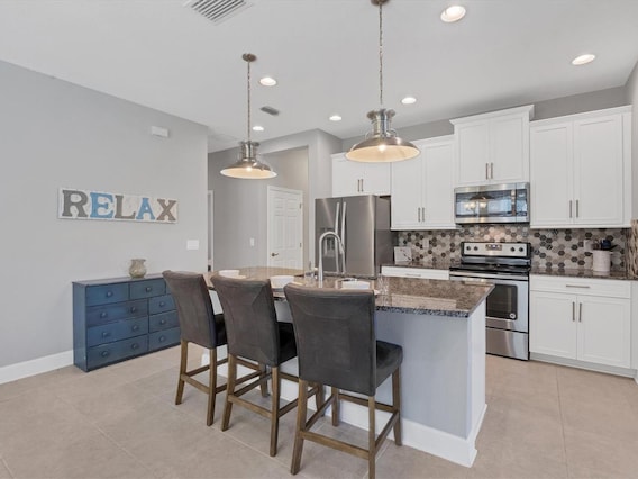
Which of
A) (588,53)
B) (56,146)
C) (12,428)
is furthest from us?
(56,146)

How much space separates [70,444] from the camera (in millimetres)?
2074

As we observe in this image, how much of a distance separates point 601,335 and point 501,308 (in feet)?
2.69

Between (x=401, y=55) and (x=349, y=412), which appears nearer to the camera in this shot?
(x=349, y=412)

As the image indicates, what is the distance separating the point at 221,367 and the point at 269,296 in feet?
5.07

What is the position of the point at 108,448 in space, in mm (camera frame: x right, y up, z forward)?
(-1272, -1259, 2041)

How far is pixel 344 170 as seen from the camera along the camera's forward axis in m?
4.80

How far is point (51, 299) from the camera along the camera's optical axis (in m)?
3.25

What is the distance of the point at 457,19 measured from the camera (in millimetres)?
2325

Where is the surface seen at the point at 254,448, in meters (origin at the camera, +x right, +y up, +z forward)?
(-0.39, -1.26, 2.03)

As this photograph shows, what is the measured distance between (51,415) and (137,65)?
288 cm

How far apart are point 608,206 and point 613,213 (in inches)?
3.1

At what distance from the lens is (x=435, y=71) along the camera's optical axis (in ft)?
10.1

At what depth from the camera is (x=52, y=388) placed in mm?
2850

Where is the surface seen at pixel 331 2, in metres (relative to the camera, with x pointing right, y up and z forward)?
(0.09, 1.55, 2.19)

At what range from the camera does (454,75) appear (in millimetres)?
3168

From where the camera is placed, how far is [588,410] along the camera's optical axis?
2.40m

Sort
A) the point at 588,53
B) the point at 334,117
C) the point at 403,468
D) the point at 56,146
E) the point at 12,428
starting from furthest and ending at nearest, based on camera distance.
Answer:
the point at 334,117
the point at 56,146
the point at 588,53
the point at 12,428
the point at 403,468

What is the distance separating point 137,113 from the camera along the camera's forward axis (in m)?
3.89

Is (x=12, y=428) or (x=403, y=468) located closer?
(x=403, y=468)

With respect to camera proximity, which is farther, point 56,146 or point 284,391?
point 56,146

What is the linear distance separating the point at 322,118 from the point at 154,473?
3921 mm

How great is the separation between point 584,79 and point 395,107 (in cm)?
184
